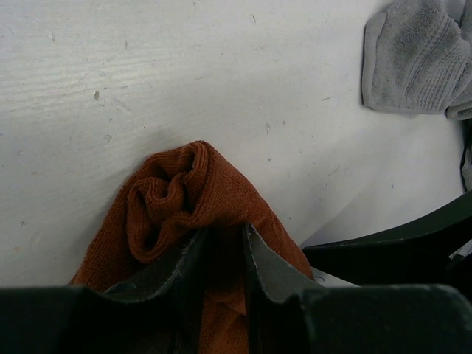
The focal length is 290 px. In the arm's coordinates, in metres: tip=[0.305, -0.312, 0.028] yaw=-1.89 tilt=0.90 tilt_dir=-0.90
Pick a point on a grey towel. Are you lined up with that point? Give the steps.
Grey towel: at (415, 49)
Spot straight below the gripper: (224, 226)
Gap right in the picture ≈ 0.201 m
Gap up in the picture ≈ 0.127 m
Picture right, in the arm's axes = (cos(yaw), sin(yaw)) = (cos(-1.89), sin(-1.89)) = (-0.314, -0.949)
Picture up, in the arm's axes = (-sin(yaw), cos(yaw)) = (0.949, -0.314)
Move = gap right · picture right + gap up · picture up = 0.201 · (-0.314, -0.949) + 0.127 · (0.949, -0.314) = (0.057, -0.231) m
Goal = tip + move = (0.305, -0.312) + (0.057, -0.231) = (0.362, -0.543) m
Length of the move = √(0.057² + (-0.231)²) = 0.238 m
Lined up (within 0.02 m)? 0.238 ≥ 0.02, so no
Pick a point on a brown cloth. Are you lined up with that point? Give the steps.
Brown cloth: at (186, 188)
Spot straight below the gripper: (224, 226)
Gap right in the picture ≈ -0.022 m
Gap up in the picture ≈ 0.022 m
Picture right, in the arm's axes = (cos(yaw), sin(yaw)) = (cos(-1.89), sin(-1.89)) = (-0.314, -0.949)
Picture up, in the arm's axes = (-sin(yaw), cos(yaw)) = (0.949, -0.314)
Move = gap right · picture right + gap up · picture up = -0.022 · (-0.314, -0.949) + 0.022 · (0.949, -0.314) = (0.028, 0.014) m
Goal = tip + move = (0.305, -0.312) + (0.028, 0.014) = (0.333, -0.298) m
Length of the move = √(0.028² + 0.014²) = 0.031 m
Lined up (within 0.02 m)? 0.031 ≥ 0.02, so no
